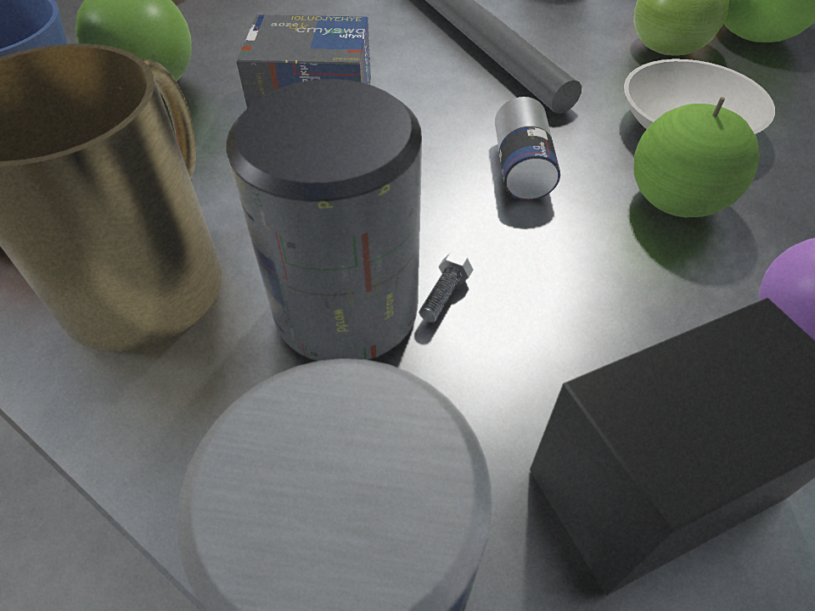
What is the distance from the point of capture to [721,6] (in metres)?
0.429

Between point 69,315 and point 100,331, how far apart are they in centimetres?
1.5

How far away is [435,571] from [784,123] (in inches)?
17.08

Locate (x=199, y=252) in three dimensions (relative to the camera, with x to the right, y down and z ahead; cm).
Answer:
(-10.1, -2.6, 28.8)

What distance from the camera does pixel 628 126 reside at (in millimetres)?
411

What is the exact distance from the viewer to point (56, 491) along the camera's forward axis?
1047 millimetres

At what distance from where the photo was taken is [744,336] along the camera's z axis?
0.688 feet

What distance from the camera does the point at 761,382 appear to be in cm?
19.8

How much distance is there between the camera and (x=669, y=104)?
42.1 cm

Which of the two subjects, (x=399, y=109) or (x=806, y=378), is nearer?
(x=806, y=378)

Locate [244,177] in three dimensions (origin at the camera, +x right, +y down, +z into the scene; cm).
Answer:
(-5.7, -4.5, 21.0)

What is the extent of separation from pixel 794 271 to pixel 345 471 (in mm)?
239

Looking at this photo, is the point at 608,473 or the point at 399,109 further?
the point at 399,109

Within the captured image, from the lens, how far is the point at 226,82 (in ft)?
1.464

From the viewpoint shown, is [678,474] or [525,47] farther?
[525,47]

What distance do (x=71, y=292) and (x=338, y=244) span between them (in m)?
0.126

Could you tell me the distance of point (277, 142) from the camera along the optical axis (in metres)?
0.217

